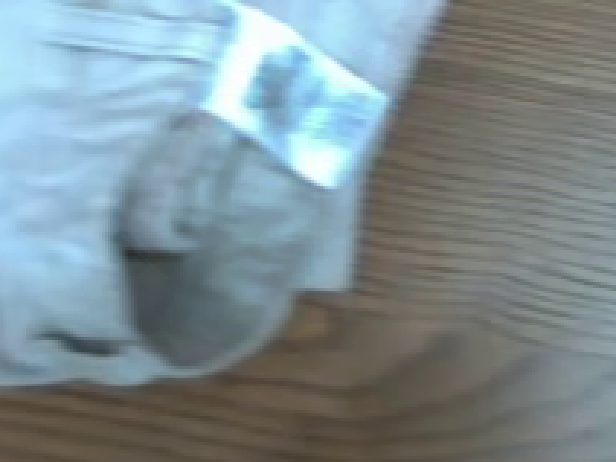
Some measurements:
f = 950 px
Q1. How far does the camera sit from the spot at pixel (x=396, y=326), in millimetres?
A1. 314 millimetres

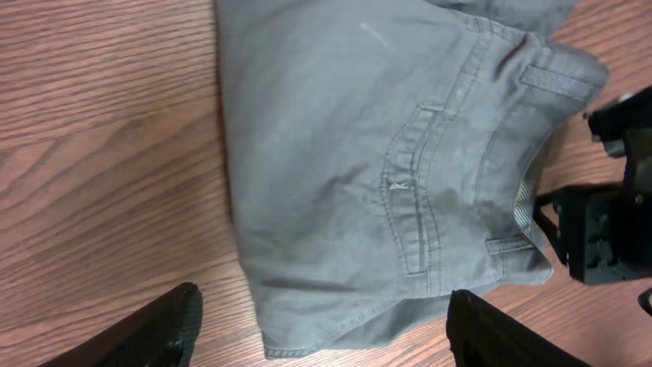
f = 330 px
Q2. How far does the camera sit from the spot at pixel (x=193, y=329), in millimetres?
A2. 91 millimetres

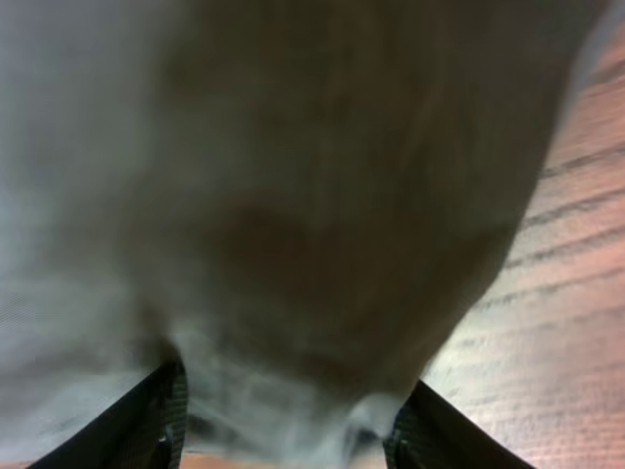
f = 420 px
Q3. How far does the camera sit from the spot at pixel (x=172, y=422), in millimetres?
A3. 84 millimetres

